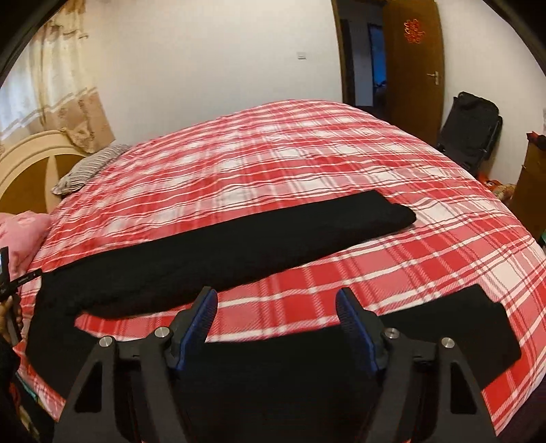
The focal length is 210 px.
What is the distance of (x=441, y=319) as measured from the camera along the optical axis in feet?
0.466

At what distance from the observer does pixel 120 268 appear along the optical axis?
305 mm

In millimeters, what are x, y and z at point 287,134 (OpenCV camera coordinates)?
(45, -342, 662)

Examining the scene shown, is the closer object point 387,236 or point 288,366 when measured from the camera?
point 288,366

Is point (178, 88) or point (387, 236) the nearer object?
point (387, 236)

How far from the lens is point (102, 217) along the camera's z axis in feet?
1.511

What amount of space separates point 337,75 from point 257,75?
0.873 m

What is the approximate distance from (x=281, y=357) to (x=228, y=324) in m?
0.068

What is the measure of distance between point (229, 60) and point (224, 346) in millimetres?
2229

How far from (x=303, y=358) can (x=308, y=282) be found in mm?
88

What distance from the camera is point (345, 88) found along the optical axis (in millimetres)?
1837

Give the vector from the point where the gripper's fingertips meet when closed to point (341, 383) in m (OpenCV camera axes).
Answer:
(0.054, 0.086, 0.005)

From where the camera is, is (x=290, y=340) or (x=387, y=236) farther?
(x=387, y=236)

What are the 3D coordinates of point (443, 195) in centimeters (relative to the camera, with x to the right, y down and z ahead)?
(33.0, -7.7, 30.9)

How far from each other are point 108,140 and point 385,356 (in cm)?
207.3

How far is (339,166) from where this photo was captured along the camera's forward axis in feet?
1.480

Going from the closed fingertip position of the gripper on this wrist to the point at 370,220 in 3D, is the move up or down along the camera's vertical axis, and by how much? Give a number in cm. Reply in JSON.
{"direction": "up", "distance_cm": 5.7}

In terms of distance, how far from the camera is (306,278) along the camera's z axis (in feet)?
0.771

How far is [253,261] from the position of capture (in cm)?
26.9

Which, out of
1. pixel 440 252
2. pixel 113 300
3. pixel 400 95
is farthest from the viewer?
pixel 400 95

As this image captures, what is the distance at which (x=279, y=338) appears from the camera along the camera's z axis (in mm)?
182

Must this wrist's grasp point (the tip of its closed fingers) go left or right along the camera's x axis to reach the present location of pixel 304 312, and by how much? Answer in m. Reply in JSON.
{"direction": "right", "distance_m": 0.029}

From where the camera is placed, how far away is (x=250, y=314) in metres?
0.210

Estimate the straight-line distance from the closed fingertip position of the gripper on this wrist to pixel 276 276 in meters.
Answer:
0.117

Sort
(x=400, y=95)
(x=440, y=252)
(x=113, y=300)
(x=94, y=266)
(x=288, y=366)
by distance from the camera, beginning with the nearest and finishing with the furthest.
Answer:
(x=288, y=366) → (x=440, y=252) → (x=113, y=300) → (x=94, y=266) → (x=400, y=95)

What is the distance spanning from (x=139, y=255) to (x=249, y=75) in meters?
2.058

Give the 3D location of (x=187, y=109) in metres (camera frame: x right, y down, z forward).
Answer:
(-0.864, -1.236, 1.684)
